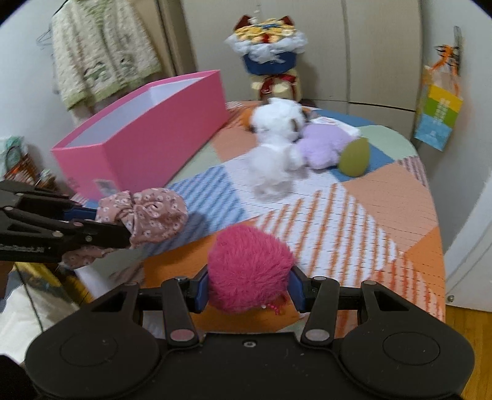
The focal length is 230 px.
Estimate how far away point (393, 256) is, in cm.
18.5
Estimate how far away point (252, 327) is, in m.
0.16
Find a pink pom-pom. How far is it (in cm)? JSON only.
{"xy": [249, 268], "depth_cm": 12.2}
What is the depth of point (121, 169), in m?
0.23
